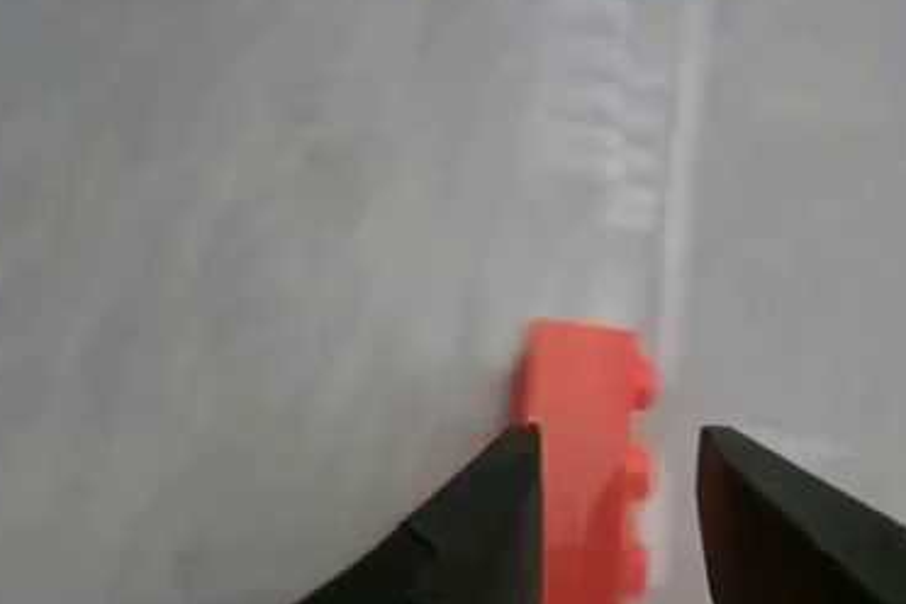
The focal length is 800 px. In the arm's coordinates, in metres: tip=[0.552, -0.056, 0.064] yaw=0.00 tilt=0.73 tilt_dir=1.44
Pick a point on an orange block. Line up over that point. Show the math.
Orange block: at (585, 376)
Going straight down, the gripper lands at: (591, 492)
Offset right in the image ≈ -0.001 m
Offset up in the image ≈ 0.019 m
Image right, in the arm's axes = (cos(yaw), sin(yaw)) = (cos(0.00), sin(0.00)) = (1.000, 0.000)
Image up, in the arm's axes = (-sin(yaw), cos(yaw)) = (0.000, 1.000)
Move = offset right × image right + offset up × image up = -0.001 × (1.000, 0.000) + 0.019 × (0.000, 1.000) = (-0.001, 0.019) m
Target = tip + move = (0.552, -0.056) + (-0.001, 0.019) = (0.551, -0.037) m
Distance to move = √((-0.001)² + 0.019²) = 0.019 m
Lined up before the move (within 0.02 m)? 0.019 < 0.02, so yes
